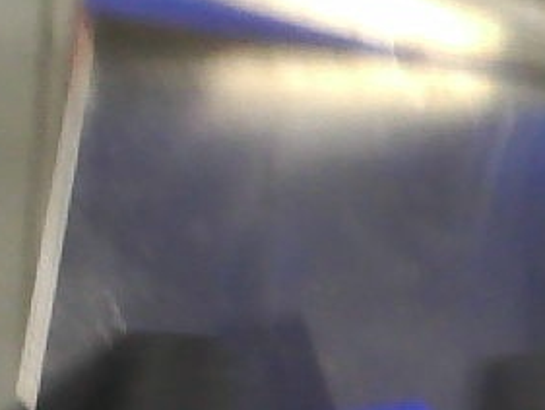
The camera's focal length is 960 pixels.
How far is the surface at column 198, row 185 from where the picture was taken? 0.46 m.
Does the camera see the surface at column 487, row 102 from a shorter distance than the surface at column 64, row 61? Answer yes or no. No.
How far away does the surface at column 489, row 181 sit from the point where this was shot? 0.50 m.
